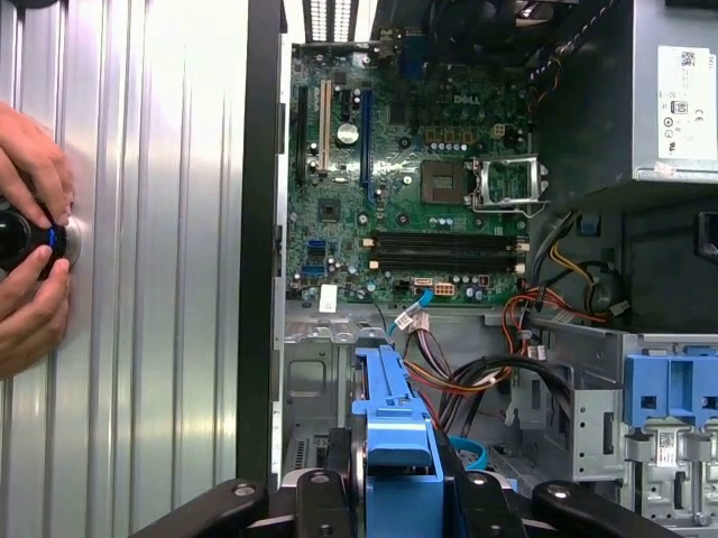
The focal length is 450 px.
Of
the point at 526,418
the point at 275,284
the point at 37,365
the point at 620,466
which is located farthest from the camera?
the point at 37,365

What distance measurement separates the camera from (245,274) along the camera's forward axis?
266 millimetres

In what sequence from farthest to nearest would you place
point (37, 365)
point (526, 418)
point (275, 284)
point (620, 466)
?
point (37, 365) > point (526, 418) > point (620, 466) > point (275, 284)

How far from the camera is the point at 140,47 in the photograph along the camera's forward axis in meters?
0.432

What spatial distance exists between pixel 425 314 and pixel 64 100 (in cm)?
40.8

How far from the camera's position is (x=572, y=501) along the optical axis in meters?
0.102

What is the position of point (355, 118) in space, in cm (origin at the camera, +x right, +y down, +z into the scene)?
(-0.4, -15.1, 42.8)

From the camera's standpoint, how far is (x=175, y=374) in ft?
1.417

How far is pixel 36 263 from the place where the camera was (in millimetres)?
381

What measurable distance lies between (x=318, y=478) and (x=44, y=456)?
1.462ft

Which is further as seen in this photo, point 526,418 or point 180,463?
point 180,463

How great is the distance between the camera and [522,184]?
17.28 inches

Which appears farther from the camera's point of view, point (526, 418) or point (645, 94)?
point (526, 418)

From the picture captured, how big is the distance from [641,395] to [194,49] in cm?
48.3

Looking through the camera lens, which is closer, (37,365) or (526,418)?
(526,418)

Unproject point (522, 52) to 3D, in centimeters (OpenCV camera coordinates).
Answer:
(13.5, -18.4, 36.3)

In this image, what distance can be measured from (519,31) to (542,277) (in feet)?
0.753

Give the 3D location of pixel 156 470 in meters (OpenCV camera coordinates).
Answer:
(-0.198, 0.191, 0.429)

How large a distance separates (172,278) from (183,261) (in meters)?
0.020

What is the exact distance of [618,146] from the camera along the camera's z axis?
314mm

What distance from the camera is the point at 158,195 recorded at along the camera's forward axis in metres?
0.432

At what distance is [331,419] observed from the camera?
17.36 inches

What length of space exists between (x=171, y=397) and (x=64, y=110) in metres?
0.298
